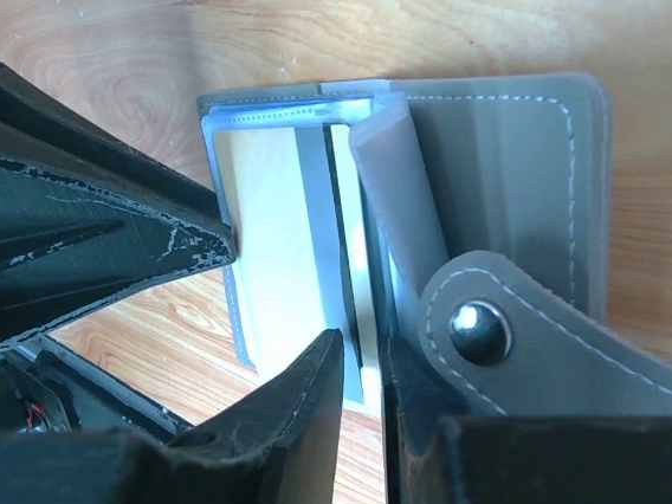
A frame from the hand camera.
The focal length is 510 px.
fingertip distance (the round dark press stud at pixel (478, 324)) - 2.4 inches.
